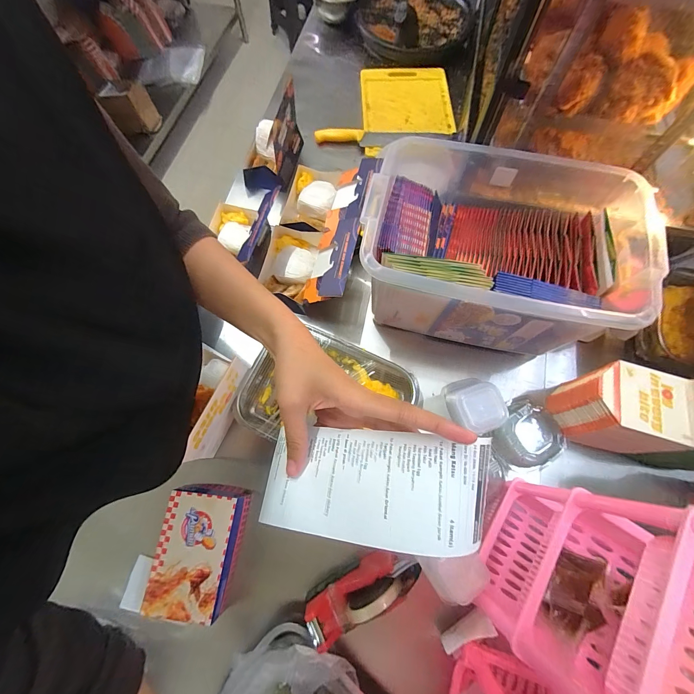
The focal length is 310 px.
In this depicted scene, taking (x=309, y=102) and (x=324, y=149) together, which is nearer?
(x=324, y=149)

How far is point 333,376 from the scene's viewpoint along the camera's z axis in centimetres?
24.7

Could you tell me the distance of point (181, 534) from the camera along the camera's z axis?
1.637 feet

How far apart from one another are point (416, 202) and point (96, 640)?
28.22 inches

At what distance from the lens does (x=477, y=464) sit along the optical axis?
22.2 centimetres

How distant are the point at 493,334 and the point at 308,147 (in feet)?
2.187

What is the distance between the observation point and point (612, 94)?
44.0cm

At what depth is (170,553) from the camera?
0.493 metres

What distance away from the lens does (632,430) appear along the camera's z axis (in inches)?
18.12

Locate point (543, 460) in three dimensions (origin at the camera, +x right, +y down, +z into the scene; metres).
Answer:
(0.336, 0.194, 0.534)

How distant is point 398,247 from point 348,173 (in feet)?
0.970

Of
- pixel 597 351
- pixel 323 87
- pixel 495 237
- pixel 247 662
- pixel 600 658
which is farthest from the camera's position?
pixel 323 87

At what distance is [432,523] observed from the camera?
0.210 metres

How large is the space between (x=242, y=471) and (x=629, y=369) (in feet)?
2.211

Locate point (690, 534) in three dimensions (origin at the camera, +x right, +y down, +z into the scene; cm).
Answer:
(28.0, 15.2, 25.5)

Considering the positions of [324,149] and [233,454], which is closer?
[233,454]

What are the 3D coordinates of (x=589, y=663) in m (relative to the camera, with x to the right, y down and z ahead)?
(0.290, 0.378, 0.373)

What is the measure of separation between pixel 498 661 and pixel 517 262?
0.597 metres

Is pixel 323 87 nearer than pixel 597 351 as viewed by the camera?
No

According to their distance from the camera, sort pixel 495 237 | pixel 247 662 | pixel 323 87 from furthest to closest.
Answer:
pixel 323 87, pixel 495 237, pixel 247 662

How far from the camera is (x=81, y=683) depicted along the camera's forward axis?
11.49 inches

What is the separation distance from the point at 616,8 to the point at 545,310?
1.187 feet

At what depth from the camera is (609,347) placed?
0.708 metres
